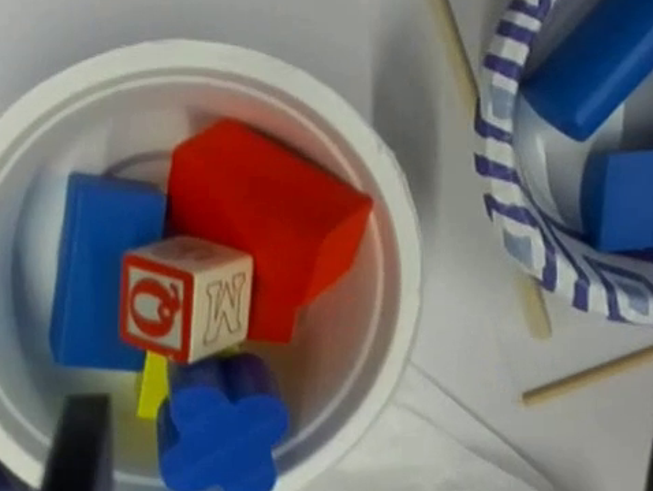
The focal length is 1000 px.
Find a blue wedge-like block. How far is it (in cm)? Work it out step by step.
Position in the image: (104, 272)
Edge pixels: (95, 369), (118, 179)
Apparent span = √((118 - 95)² + (369 - 179)²) = 191 px
Real span ≈ 6.6 cm
Depth = focal length · real span / apparent span = 1000 · 6.6 / 191 = 34.6 cm
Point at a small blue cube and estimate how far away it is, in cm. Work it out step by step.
Position in the image: (634, 198)
Edge pixels: (631, 151), (631, 249)
Apparent span = 249 - 151 = 98 px
Real span ≈ 3.7 cm
Depth = focal length · real span / apparent span = 1000 · 3.7 / 98 = 37.8 cm
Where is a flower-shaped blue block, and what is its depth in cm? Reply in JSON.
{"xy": [223, 426], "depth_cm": 30.9}
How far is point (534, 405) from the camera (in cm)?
41.6
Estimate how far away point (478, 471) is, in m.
0.41
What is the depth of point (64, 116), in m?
0.31
